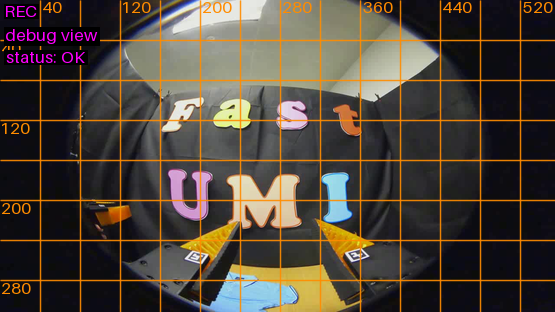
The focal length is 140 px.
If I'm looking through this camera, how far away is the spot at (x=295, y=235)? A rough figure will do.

58 cm

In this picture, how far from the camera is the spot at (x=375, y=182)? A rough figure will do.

71 cm

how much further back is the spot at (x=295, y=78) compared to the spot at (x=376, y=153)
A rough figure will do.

222 cm

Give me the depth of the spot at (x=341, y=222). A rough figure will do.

61 cm

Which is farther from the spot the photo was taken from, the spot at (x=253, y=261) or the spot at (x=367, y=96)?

the spot at (x=367, y=96)

